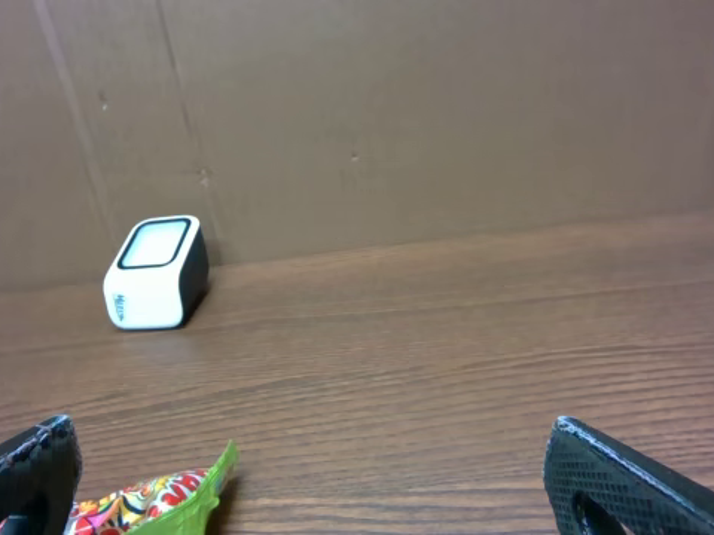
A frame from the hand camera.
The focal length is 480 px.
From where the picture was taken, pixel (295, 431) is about 352 mm away.
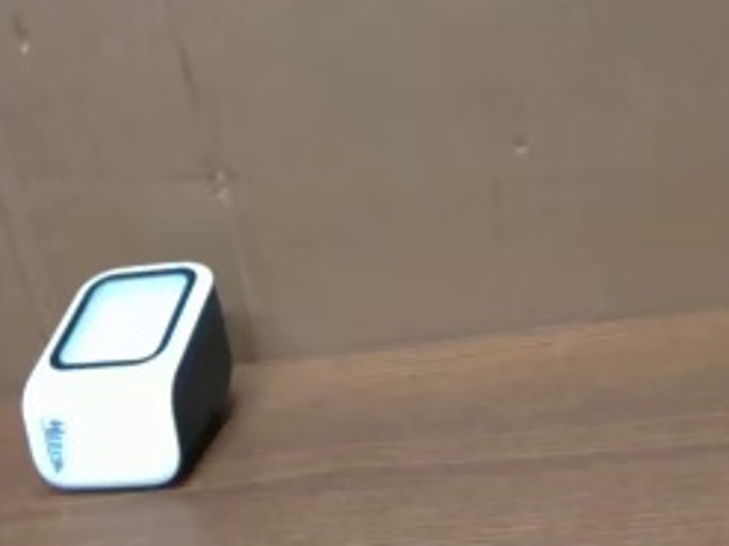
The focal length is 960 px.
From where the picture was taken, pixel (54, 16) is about 610 mm away.
